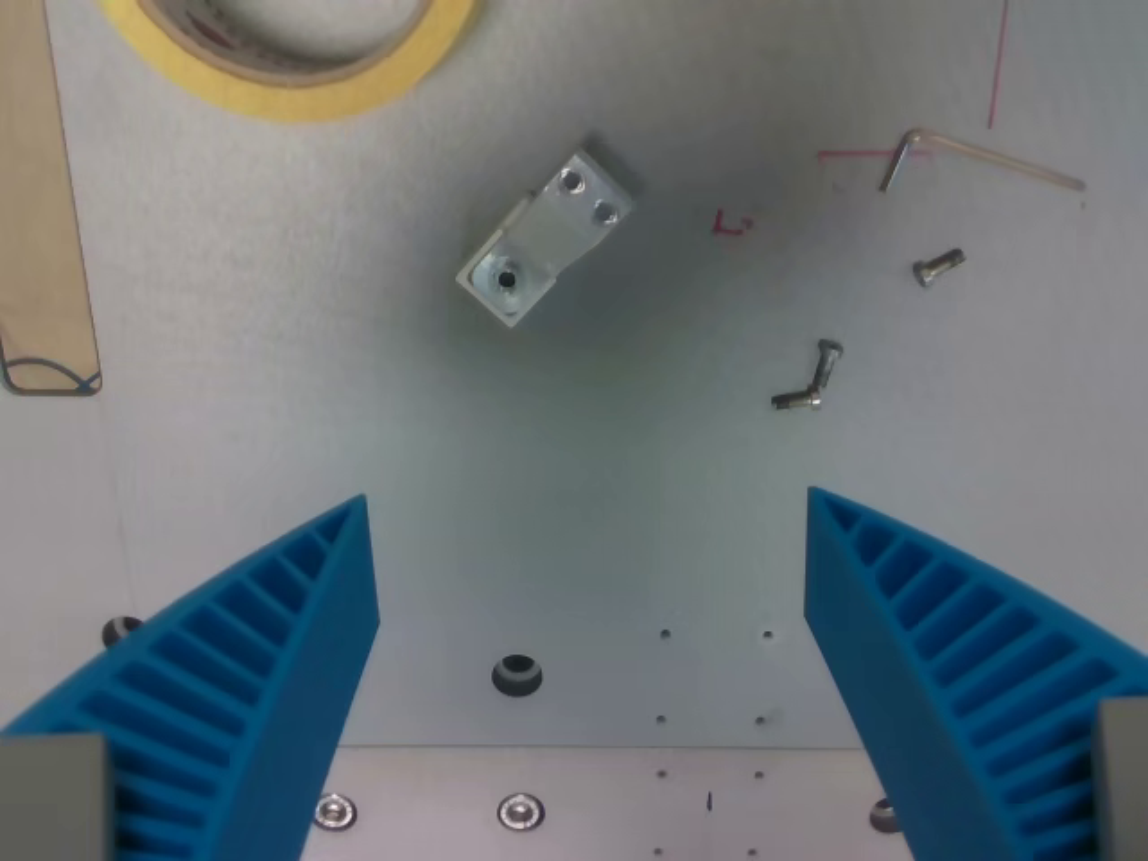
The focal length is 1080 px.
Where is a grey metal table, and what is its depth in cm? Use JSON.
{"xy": [592, 521], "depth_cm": 30.0}
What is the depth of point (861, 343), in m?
0.279
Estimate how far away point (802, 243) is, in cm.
26.8
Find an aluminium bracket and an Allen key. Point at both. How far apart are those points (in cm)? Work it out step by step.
Aluminium bracket: at (547, 234), depth ≈ 25.3 cm
Allen key: at (980, 153), depth ≈ 26.0 cm
Difference across the image ≈ 10.5 cm
Depth difference = 26.0 - 25.3 = 0.7 cm
Distance = sqrt(difference across the image^2 + depth difference^2) = sqrt(10.5^2 + 0.7^2) = 10.5 cm
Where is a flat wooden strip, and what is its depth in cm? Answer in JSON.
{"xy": [40, 200], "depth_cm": 25.8}
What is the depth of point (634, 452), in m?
0.291
